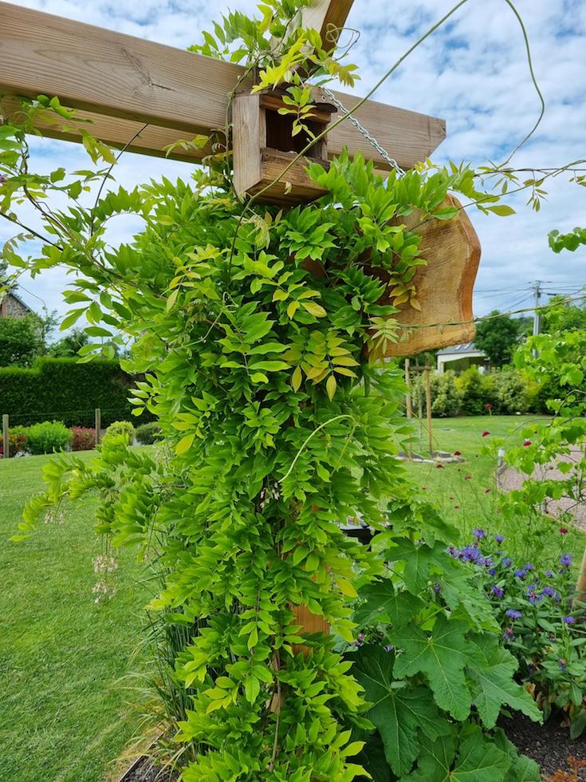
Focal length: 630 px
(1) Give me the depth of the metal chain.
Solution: 117.7 centimetres
